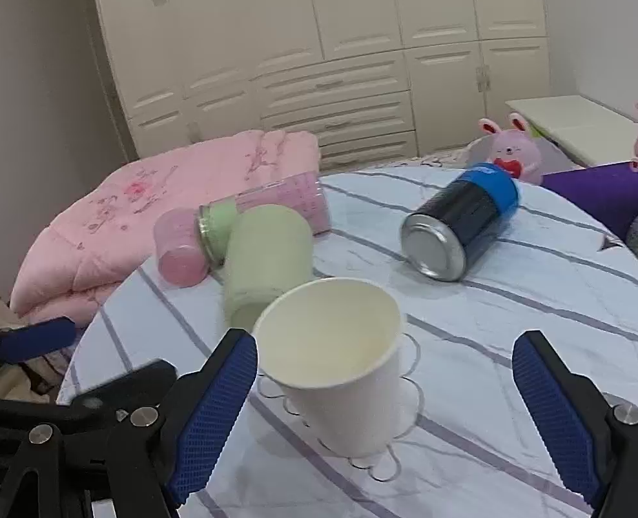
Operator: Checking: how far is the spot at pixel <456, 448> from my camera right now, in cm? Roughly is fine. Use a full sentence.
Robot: Along the camera's viewing axis, the spot at pixel <456, 448> is 19 centimetres out.
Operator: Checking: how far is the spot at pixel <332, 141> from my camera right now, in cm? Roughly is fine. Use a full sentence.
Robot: Along the camera's viewing axis, the spot at pixel <332, 141> is 202 centimetres out.
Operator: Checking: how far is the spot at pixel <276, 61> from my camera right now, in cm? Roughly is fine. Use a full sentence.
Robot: Along the camera's viewing axis, the spot at pixel <276, 61> is 181 centimetres out.
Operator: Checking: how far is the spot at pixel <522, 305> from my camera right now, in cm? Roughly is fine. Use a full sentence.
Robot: Along the camera's viewing axis, the spot at pixel <522, 305> is 27 centimetres out.
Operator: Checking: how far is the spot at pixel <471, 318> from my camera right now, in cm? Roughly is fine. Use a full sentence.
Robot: Along the camera's viewing axis, the spot at pixel <471, 318> is 27 centimetres out.
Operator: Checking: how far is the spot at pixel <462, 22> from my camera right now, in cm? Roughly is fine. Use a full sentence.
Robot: Along the camera's viewing axis, the spot at pixel <462, 22> is 162 centimetres out.
